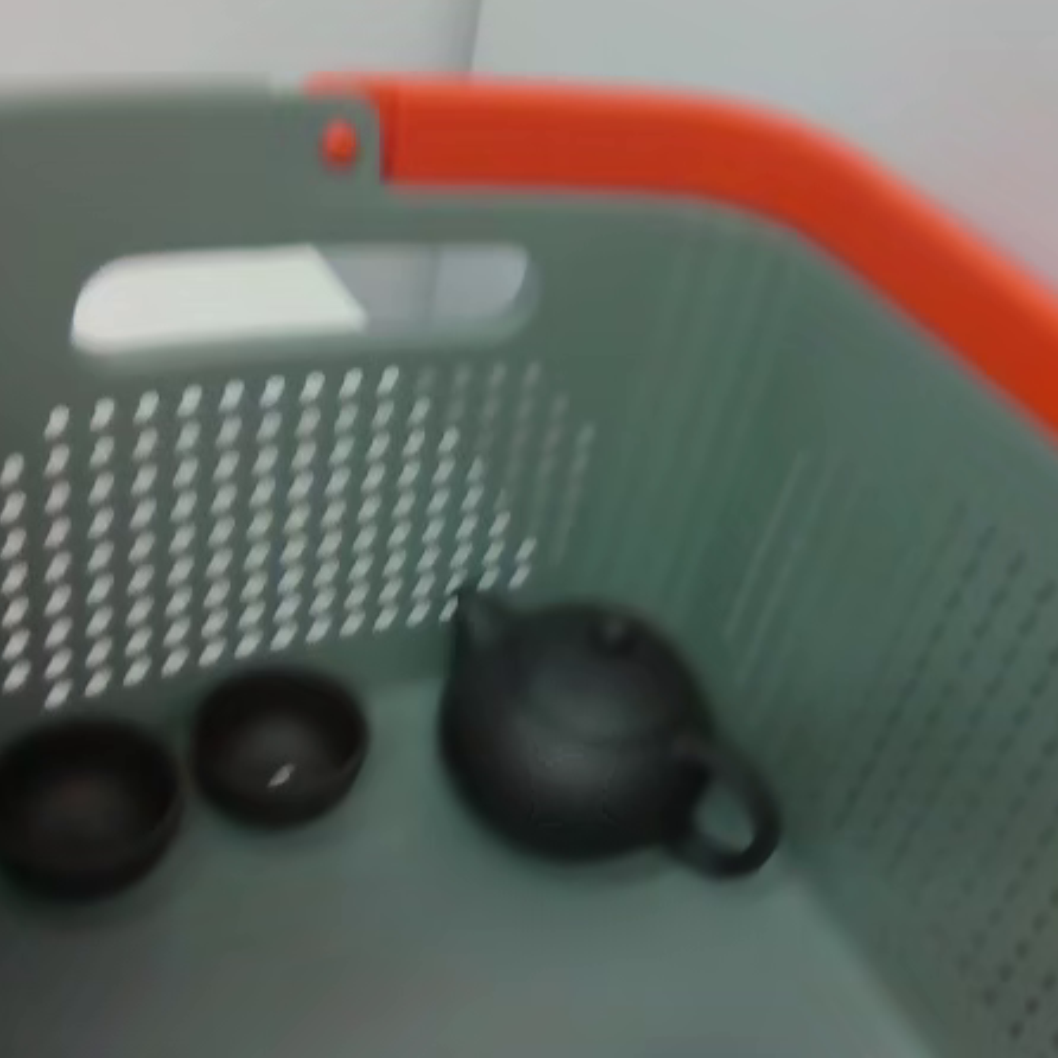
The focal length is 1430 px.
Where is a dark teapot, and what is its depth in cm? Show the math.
Position in the image: (580, 743)
Endpoints: (439, 715), (732, 750)
Apparent size = sqrt((732 - 439)**2 + (750 - 715)**2) = 295 px
Physical size ~ 8.4 cm
Distance = focal length * physical size / apparent size = 1430 * 8.4 / 295 = 40.7 cm
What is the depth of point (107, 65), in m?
0.571
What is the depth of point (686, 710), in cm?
40.7
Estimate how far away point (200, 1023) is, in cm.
34.4
